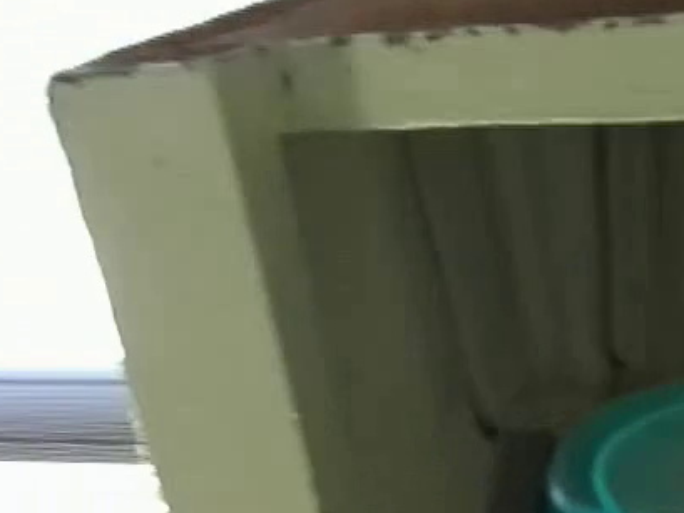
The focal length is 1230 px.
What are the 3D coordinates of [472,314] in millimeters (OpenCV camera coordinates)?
(43, 19, 401)

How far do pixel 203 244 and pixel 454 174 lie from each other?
4.71 inches

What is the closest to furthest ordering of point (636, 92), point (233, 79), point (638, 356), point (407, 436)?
point (636, 92)
point (233, 79)
point (407, 436)
point (638, 356)

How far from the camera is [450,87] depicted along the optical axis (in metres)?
0.270

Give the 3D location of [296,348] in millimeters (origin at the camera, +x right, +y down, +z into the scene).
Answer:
(-10, 22, 304)

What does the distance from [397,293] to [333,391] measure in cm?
5.4

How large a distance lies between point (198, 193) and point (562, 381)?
0.581 ft

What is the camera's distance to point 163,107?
0.281 m

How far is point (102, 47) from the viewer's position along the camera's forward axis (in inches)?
31.40

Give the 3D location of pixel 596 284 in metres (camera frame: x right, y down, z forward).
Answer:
(0.087, 0.009, 0.414)

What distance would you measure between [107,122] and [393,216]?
103 mm

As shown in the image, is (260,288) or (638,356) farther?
(638,356)

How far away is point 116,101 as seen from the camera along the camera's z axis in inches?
11.22

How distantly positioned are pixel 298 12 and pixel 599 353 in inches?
6.43

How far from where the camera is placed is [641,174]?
1.326 feet

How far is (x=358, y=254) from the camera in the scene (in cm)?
34.2

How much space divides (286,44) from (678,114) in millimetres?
91

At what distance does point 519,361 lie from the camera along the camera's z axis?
1.352 feet

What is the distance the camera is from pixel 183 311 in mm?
301

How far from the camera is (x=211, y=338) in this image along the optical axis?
0.301m

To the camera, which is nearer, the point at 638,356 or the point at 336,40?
the point at 336,40

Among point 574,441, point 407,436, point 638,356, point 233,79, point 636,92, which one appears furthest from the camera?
point 638,356
